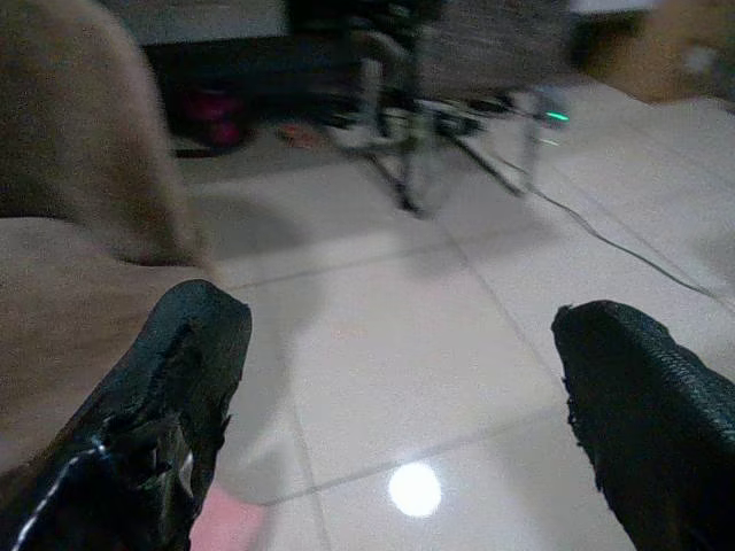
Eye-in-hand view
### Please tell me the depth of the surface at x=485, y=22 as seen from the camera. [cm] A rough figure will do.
Approximately 106 centimeters

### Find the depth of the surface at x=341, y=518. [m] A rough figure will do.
Approximately 0.78 meters

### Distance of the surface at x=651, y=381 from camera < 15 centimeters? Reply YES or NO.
YES

